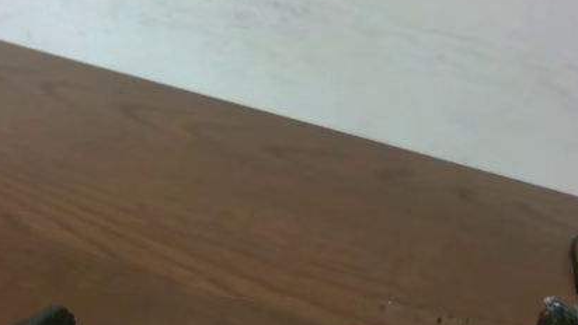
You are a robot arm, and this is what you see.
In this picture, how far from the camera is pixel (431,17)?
Approx. 54.2 cm.
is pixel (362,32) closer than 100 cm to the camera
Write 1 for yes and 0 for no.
1
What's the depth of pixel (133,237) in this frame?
Approx. 36.6 cm.
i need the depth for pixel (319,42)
Approx. 58.8 cm.
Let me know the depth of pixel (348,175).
Approx. 51.5 cm.
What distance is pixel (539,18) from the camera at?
Approx. 51.3 cm.
